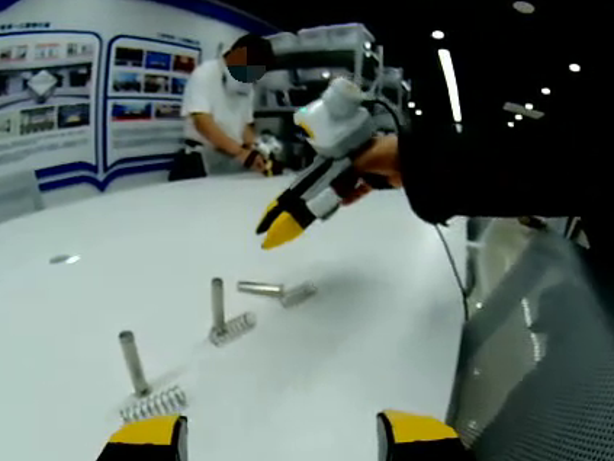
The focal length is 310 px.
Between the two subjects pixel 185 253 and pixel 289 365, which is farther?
pixel 185 253

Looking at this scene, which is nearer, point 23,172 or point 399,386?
point 399,386

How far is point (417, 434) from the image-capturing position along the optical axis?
0.258 ft

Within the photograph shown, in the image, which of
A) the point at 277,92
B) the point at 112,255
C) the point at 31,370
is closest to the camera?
the point at 31,370

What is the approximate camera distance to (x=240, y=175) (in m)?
1.574

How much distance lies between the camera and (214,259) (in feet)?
1.559

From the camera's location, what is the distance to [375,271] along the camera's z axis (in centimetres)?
49.0

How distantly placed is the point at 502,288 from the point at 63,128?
2.395 meters

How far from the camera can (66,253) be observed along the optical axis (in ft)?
1.449

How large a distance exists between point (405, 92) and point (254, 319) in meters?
4.046

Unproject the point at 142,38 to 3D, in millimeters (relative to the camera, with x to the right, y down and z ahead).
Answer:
(-1239, -1610, 1874)

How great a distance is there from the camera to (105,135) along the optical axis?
187.2 centimetres

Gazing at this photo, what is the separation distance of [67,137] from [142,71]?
80.9 centimetres

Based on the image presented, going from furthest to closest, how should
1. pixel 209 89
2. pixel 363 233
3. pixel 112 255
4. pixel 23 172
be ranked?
pixel 209 89 → pixel 23 172 → pixel 363 233 → pixel 112 255

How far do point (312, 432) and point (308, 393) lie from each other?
4.1 centimetres

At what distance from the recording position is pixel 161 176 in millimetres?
2436

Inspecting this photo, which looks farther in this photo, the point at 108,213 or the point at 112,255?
the point at 108,213

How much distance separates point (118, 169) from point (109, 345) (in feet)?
7.512

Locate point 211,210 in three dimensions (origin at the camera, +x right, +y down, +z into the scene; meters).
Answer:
(-0.254, -0.058, 0.796)

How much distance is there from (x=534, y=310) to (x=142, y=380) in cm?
37.9

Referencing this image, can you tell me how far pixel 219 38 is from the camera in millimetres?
2579

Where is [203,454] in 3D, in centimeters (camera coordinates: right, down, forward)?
(-6.6, 14.7, 15.6)

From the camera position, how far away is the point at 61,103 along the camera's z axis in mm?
1484
